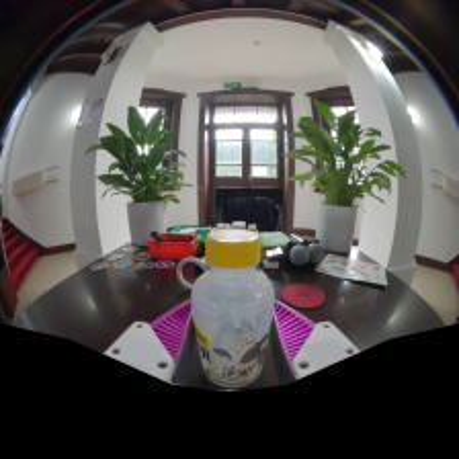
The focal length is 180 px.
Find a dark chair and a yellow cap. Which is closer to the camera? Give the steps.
Dark chair: at (248, 207), depth ≈ 102.5 cm
Yellow cap: at (234, 248), depth ≈ 9.7 cm
Depths: 9.7 < 102.5
Answer: yellow cap
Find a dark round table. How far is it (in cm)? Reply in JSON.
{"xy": [93, 304], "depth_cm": 24.8}
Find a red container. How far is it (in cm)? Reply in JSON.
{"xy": [173, 248], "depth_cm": 49.0}
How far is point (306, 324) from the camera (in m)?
0.098
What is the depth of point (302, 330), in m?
0.093
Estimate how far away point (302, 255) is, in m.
0.430
